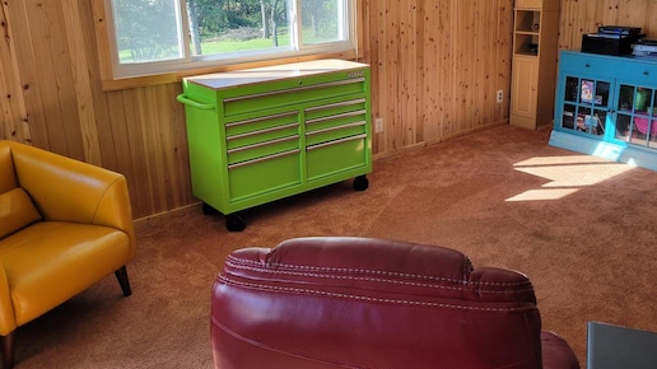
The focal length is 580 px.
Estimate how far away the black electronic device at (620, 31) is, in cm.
467.2
